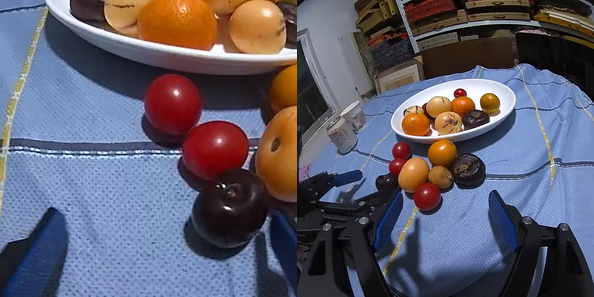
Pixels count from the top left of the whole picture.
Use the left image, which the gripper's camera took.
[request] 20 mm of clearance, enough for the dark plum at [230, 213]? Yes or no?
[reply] no
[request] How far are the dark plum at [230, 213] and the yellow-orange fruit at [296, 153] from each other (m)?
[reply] ~0.039 m
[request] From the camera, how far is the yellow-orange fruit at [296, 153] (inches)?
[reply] ~4.6 in
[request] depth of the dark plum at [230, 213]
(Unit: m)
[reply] ~0.107 m
